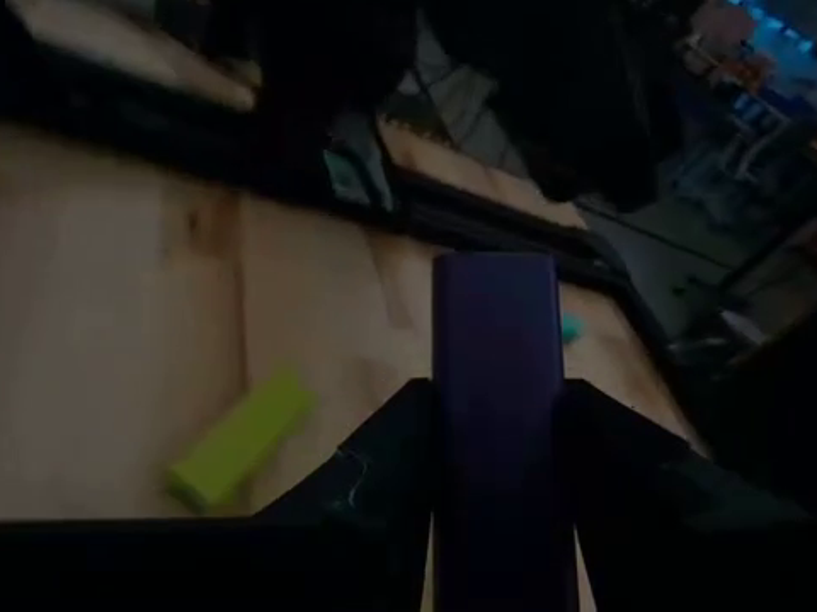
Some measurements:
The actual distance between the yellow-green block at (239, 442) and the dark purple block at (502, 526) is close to 179 mm.
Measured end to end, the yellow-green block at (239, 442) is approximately 77 mm.
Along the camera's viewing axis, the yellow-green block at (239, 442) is 240 mm out.
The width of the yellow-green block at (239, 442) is 26 mm.
